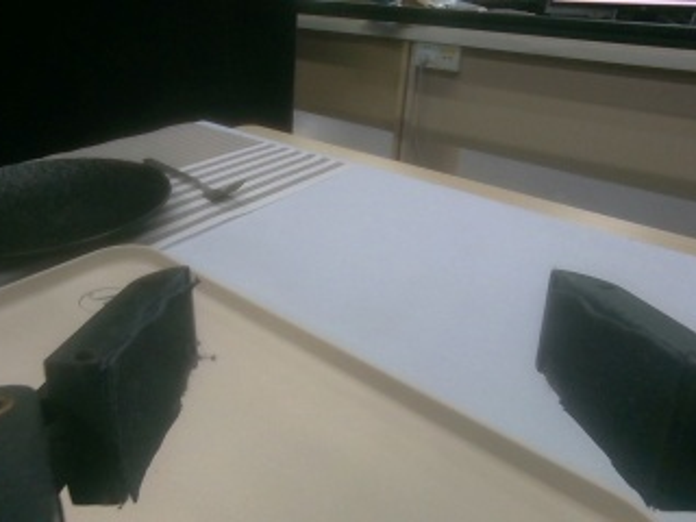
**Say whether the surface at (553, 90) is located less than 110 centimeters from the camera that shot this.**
No.

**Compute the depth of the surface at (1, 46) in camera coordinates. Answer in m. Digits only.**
0.623

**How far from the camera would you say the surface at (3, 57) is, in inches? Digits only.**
24.7

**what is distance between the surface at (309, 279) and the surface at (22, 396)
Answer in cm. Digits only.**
29.5

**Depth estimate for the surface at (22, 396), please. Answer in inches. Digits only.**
2.3

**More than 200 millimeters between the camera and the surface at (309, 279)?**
Yes.

